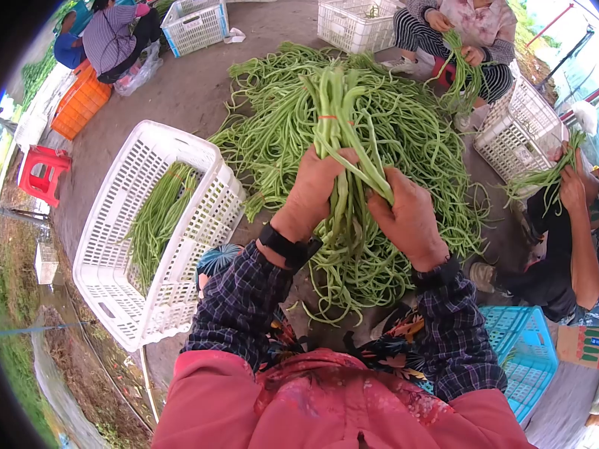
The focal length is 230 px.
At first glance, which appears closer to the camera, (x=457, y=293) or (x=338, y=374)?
(x=457, y=293)

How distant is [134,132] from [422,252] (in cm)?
85.4

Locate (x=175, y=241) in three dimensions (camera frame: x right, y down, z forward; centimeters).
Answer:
(-30.8, 3.9, 50.7)

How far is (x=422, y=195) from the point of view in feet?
0.791

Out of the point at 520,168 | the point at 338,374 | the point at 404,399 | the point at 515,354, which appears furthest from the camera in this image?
the point at 520,168

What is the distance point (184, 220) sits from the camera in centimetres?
51.2

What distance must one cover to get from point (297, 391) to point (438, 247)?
0.254m

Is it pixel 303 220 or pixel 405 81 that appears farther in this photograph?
pixel 405 81

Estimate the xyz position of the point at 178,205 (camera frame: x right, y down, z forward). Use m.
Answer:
(-0.453, -0.073, 0.774)

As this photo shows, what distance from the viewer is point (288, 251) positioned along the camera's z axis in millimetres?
287

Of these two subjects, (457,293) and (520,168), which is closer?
(457,293)

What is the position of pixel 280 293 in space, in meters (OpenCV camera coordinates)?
(-0.026, 0.090, 0.292)

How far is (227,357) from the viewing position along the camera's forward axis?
0.688 feet

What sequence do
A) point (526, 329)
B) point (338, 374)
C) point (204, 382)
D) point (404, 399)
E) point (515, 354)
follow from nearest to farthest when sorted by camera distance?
point (204, 382) → point (404, 399) → point (338, 374) → point (526, 329) → point (515, 354)

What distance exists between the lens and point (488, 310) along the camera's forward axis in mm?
605

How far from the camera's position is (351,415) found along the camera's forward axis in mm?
210

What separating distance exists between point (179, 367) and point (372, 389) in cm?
24.3

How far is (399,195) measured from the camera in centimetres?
24.5

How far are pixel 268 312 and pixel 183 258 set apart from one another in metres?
0.412

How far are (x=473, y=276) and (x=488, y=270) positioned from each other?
73 millimetres

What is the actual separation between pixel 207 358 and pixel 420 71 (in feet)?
5.210

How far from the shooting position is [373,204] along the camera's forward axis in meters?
0.273

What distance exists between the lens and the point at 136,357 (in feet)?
2.610
